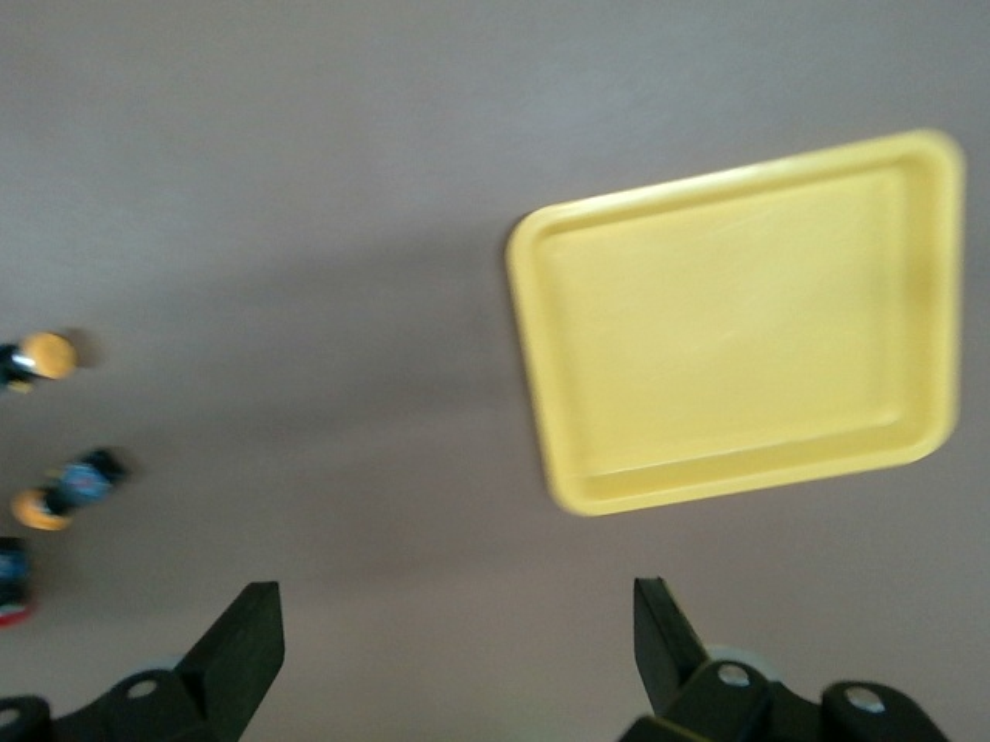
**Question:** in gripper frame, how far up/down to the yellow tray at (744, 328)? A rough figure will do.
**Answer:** Move the gripper 6 cm up.

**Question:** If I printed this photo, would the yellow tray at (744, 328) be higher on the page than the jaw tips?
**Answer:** Yes.

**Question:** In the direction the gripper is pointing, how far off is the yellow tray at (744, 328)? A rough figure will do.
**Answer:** 34 cm along the approach axis.

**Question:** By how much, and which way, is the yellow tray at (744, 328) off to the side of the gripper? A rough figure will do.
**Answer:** Estimate: 22 cm to the right.

